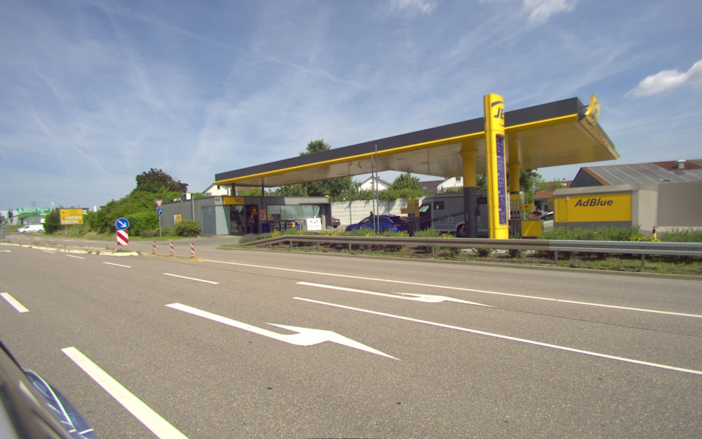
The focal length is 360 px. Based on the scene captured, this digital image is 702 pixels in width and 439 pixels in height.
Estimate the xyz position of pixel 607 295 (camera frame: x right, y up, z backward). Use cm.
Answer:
(503, -144, -701)

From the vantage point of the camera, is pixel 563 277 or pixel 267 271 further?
pixel 267 271

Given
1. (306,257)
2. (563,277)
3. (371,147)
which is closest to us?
(563,277)

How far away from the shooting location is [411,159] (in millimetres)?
22796

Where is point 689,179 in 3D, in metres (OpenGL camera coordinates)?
(47.29, 5.17, -50.22)

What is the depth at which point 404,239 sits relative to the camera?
45.8 feet

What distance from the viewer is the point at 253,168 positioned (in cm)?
2886

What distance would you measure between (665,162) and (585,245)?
6818cm

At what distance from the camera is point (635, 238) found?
10812 mm

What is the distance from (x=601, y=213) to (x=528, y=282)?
11247 millimetres

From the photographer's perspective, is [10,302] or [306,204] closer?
[10,302]

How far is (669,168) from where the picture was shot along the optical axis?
186ft

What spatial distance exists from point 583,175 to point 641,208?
2176 inches

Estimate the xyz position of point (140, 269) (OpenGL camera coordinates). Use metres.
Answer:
(-7.24, -1.76, -12.86)

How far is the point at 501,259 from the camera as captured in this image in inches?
470

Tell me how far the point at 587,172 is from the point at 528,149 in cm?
5012

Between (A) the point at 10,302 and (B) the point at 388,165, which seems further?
(B) the point at 388,165

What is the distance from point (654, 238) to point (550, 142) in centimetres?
994

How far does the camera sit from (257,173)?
94.0 feet

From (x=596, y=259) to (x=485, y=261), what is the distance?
10.1 feet

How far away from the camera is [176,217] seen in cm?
3656

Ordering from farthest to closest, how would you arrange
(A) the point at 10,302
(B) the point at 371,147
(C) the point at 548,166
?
(C) the point at 548,166
(B) the point at 371,147
(A) the point at 10,302

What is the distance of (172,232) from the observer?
111 ft
